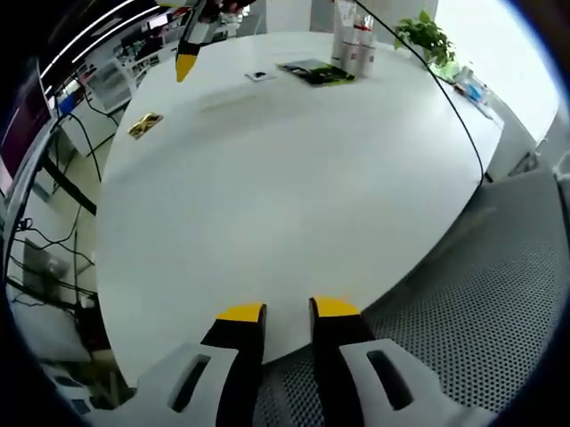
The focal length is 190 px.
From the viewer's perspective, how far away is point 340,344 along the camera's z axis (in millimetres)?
62

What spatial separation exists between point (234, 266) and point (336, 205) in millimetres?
99

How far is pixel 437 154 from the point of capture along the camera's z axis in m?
0.208

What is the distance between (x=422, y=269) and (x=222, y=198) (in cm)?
19.4

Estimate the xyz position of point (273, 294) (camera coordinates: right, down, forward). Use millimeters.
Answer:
(-10, 59, 127)

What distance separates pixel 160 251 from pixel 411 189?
25.9cm

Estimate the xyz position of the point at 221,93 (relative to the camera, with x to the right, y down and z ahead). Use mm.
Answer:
(-117, -209, 267)

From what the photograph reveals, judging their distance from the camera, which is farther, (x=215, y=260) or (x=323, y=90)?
(x=323, y=90)

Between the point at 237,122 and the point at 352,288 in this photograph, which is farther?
the point at 237,122

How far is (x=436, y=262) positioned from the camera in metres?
0.136

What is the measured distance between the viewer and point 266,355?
105 mm

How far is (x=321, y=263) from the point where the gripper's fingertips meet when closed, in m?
0.033

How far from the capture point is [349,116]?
232 millimetres

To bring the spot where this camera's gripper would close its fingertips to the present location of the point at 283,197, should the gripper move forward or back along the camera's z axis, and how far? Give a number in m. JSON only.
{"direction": "forward", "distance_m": 0.042}

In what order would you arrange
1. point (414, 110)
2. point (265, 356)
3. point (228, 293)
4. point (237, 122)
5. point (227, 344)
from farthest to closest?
1. point (414, 110)
2. point (237, 122)
3. point (228, 293)
4. point (265, 356)
5. point (227, 344)

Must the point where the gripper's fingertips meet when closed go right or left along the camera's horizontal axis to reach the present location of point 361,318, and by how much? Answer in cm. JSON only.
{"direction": "right", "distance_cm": 3.9}

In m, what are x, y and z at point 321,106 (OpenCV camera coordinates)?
(0.048, -0.157, 0.242)

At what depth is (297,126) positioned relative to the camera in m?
0.215

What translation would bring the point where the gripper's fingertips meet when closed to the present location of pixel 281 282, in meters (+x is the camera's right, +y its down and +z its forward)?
(-0.002, 0.000, 0.007)

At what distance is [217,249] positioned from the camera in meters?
0.142

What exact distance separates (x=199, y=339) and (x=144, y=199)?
0.154 metres

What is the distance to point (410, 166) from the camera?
19.0cm

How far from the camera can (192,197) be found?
165 mm

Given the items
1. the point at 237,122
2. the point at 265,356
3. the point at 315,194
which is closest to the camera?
the point at 265,356

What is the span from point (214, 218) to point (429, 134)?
0.340 meters

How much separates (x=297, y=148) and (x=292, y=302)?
15.2 cm

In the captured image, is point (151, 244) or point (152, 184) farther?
point (152, 184)
